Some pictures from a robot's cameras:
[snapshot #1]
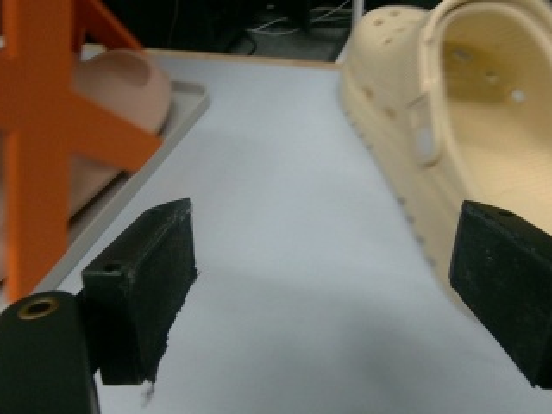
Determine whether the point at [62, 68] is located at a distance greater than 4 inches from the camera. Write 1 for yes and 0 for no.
1
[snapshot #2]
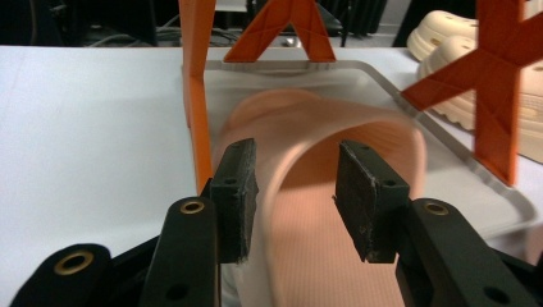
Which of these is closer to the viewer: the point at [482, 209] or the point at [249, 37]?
The point at [482, 209].
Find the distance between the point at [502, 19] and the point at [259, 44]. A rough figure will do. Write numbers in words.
Eight inches.
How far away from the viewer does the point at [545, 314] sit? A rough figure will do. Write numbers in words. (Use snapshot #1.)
Three inches.
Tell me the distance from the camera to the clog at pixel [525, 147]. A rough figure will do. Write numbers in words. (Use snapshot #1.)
Nine inches.
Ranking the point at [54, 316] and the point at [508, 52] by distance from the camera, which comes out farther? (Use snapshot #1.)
The point at [508, 52].
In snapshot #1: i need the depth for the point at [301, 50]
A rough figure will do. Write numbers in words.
Sixty-eight inches.
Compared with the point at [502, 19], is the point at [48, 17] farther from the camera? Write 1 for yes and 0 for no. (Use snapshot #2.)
1
